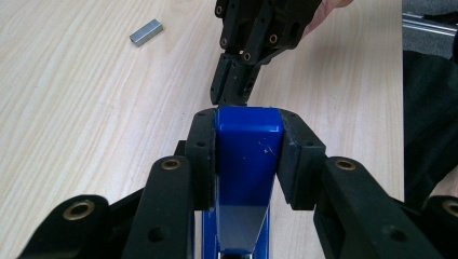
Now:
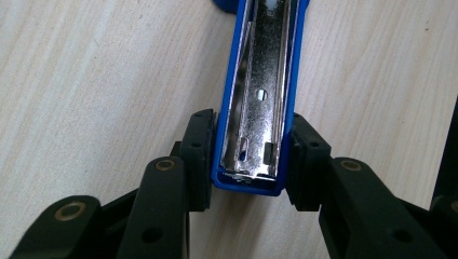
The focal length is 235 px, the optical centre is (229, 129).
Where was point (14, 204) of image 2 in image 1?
out of view
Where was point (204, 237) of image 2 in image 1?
out of view
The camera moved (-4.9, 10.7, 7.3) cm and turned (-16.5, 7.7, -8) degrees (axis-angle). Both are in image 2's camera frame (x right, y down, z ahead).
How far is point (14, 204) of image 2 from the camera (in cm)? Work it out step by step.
In image 1: out of view, so can't triangulate
Depth ≈ 9.8 cm
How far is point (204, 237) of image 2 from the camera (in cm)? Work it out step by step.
In image 1: out of view, so can't triangulate
Depth ≈ 10.7 cm
